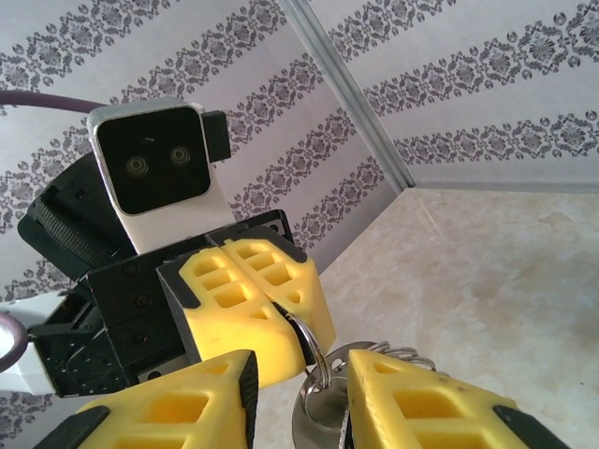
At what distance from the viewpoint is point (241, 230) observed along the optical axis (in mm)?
171

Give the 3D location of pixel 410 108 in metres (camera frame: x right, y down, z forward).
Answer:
(0.218, -0.235, 0.723)

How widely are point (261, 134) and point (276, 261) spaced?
0.64 meters

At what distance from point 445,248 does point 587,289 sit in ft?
0.72

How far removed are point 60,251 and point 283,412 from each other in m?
0.42

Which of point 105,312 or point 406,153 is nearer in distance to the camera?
point 105,312

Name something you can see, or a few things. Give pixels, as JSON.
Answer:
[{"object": "silver round-headed key", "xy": [314, 418]}, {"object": "coiled wire spring", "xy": [398, 354]}, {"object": "keyring", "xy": [317, 348]}]

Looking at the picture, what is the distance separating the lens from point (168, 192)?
16.5cm

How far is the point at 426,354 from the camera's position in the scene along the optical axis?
0.47m

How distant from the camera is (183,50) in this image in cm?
67.0

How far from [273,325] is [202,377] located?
1.52 inches

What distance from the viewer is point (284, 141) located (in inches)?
30.42

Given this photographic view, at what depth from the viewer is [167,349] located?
6.73 inches

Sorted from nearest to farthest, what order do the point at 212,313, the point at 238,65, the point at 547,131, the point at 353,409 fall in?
1. the point at 353,409
2. the point at 212,313
3. the point at 547,131
4. the point at 238,65

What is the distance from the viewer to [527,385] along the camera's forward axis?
14.39 inches

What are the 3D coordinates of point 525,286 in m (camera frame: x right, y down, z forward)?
(0.282, 0.073, 0.456)

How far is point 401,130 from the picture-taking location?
2.589 feet

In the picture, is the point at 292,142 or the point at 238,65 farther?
the point at 292,142
